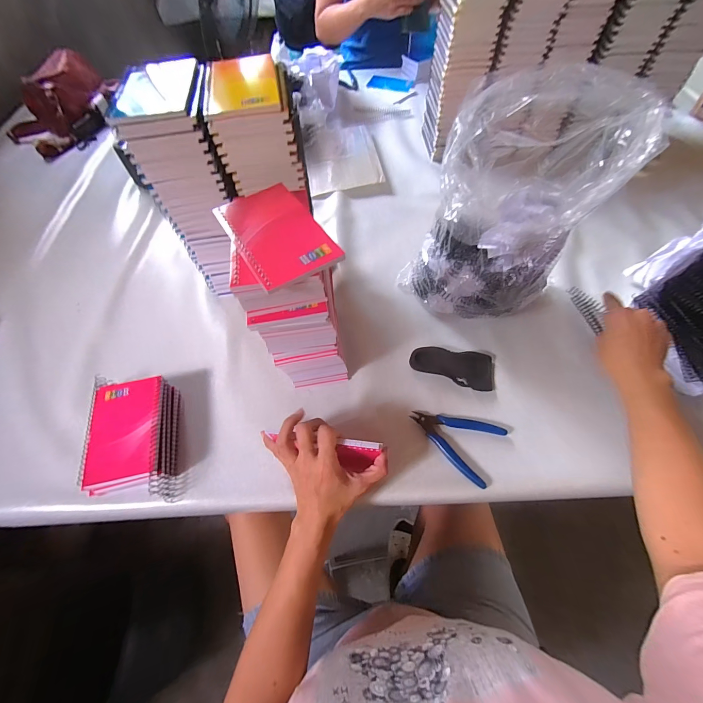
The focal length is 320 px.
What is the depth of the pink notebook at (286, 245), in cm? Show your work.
Edges: (251, 195), (307, 277)
Actual size ~ 9.7 cm
Size in pixels = sqrt((307 - 251)**2 + (277 - 195)**2) = 99 px
Distance from the camera = focal length * actual size / size in pixels = 320 * 9.7 / 99 = 31.4 cm
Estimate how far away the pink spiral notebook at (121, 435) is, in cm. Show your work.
Edges: (124, 382), (117, 488)
Actual size ~ 13.7 cm
Size in pixels = sqrt((124 - 117)**2 + (488 - 382)**2) = 106 px
Distance from the camera = focal length * actual size / size in pixels = 320 * 13.7 / 106 = 41.4 cm
